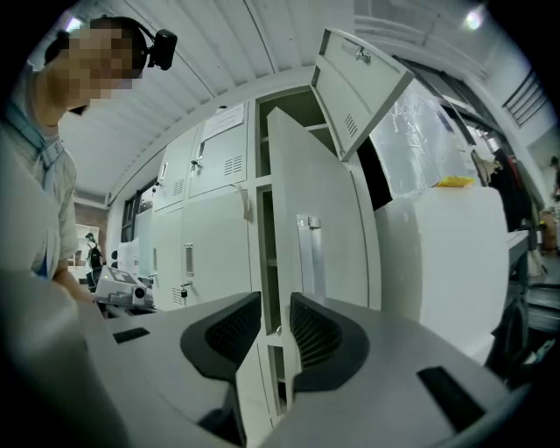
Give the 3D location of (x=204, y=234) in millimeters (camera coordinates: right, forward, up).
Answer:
(-228, 386, -22)

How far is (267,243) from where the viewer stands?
34.9cm

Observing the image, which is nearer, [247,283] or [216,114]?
[247,283]

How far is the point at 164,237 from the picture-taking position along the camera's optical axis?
0.450m

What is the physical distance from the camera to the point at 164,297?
421 millimetres

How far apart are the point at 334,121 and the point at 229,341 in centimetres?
47.0

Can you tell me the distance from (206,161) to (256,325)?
531mm

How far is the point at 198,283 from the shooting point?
0.372 meters

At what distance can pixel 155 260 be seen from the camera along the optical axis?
1.507 feet

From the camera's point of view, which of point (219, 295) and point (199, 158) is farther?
point (199, 158)

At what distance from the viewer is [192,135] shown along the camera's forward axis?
50.4 centimetres

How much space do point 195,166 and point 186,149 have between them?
16.5cm

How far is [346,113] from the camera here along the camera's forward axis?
23.6 centimetres

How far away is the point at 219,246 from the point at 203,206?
0.494ft

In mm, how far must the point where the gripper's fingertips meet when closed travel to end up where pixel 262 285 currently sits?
232

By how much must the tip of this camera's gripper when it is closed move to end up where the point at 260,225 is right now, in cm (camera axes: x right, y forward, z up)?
(-3.7, 23.7, 5.8)

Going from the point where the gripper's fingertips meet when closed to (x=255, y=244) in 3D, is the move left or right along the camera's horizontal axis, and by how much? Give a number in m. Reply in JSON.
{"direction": "left", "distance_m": 0.050}

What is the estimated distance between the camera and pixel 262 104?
43.7 centimetres

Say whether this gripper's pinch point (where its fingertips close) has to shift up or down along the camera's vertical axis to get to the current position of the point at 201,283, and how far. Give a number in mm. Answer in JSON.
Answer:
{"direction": "down", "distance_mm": 123}

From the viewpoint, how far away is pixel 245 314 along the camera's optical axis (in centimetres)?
8.1

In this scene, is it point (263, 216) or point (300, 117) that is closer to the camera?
point (263, 216)

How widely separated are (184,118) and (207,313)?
1.835 meters

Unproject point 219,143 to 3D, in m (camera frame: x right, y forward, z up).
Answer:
(-0.219, 0.430, 0.314)

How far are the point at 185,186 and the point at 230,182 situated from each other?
0.733 feet

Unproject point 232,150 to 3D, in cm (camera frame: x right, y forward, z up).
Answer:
(-15.3, 40.4, 26.3)
